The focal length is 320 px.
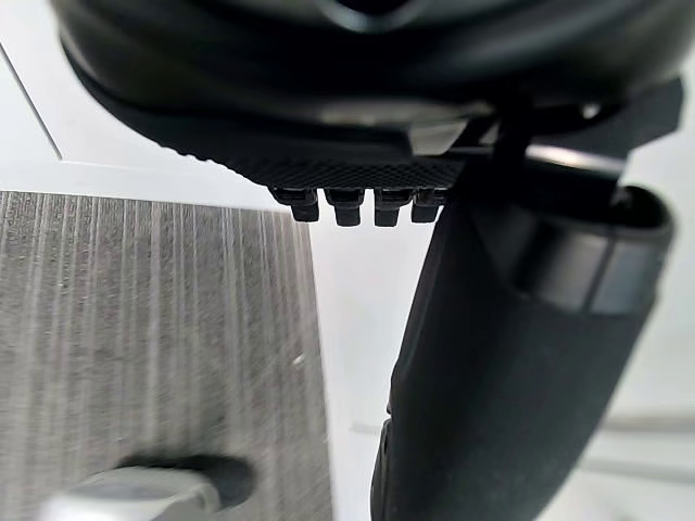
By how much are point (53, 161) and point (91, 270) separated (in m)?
0.16

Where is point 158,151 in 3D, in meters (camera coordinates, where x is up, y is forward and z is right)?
(0.183, 0.472, -0.295)

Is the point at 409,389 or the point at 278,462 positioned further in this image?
the point at 278,462

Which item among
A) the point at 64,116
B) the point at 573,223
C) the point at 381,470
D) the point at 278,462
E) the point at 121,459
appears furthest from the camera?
the point at 278,462

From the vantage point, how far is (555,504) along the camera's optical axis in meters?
0.20

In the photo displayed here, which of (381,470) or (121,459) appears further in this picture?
(121,459)

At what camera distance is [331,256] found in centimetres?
57.0

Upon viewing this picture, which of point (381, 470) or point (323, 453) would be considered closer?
point (381, 470)

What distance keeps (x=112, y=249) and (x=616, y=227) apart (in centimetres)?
65.8

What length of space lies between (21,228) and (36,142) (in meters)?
0.15

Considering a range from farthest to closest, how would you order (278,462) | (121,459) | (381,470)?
(278,462) → (121,459) → (381,470)

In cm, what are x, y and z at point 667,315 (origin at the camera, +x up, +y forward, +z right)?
(-1.8, 15.1, 14.4)

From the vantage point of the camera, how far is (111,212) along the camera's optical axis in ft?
1.78

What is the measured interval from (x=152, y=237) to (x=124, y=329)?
160 millimetres

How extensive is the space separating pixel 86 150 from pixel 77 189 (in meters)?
0.11

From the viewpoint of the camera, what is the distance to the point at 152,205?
572mm

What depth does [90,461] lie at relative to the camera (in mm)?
442

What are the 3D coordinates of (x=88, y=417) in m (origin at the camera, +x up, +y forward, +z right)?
(-0.198, 0.455, -0.385)

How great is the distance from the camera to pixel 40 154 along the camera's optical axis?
1.453 ft

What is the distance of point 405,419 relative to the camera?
5.4 centimetres

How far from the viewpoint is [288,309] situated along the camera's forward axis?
24.37 inches

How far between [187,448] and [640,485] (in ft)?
1.79

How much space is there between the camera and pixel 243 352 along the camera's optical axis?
0.56 metres
